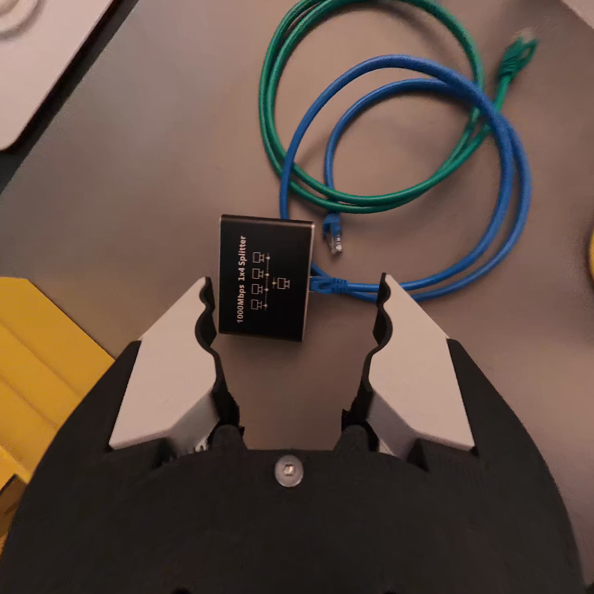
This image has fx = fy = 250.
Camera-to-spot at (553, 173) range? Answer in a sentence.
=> From the lens, the spot at (553, 173) is about 7.2 inches away.
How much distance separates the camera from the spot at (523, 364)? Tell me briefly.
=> The spot at (523, 364) is at a depth of 7.6 inches.
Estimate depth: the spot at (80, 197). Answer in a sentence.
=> Measured from the camera, the spot at (80, 197) is 8.2 inches away.
